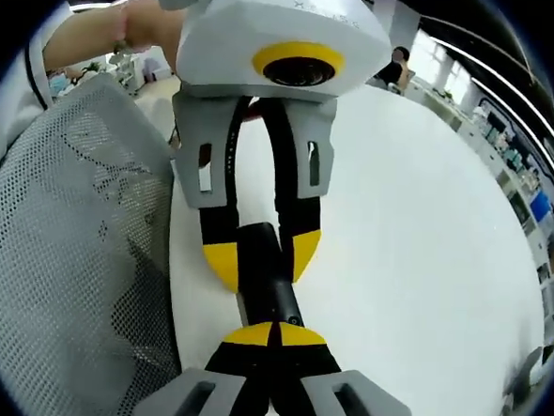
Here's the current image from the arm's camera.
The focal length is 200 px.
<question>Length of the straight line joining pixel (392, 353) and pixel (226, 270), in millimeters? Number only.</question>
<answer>163</answer>
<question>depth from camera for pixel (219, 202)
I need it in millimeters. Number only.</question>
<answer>117</answer>
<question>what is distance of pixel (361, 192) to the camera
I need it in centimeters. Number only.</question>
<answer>23.1</answer>
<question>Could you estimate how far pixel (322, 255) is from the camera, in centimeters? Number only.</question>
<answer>17.3</answer>
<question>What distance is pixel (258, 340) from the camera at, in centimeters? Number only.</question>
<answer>7.8</answer>
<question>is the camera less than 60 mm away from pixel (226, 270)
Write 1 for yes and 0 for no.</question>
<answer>0</answer>
